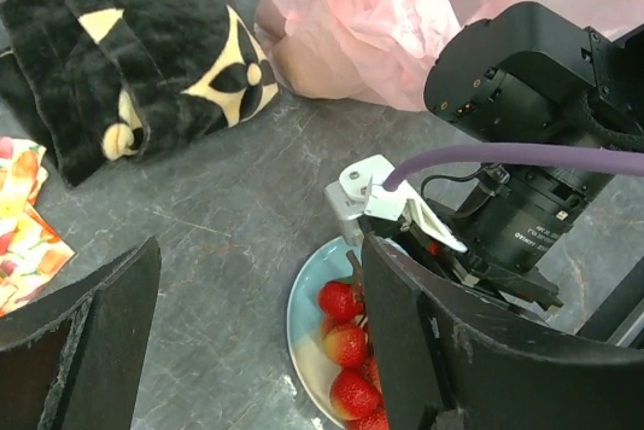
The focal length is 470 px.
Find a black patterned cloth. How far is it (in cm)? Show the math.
Pixel: (132, 54)
Endpoints: (18, 118), (230, 3)
Size in pixels = √((230 - 18)² + (118 - 3)²) = 241 px
True size ≈ 26.1 cm
Depth = focal length × true size / size in pixels = 470 × 26.1 / 241 = 50.9 cm
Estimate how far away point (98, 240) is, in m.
0.462
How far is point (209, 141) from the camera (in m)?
0.535
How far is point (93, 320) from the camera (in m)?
0.092
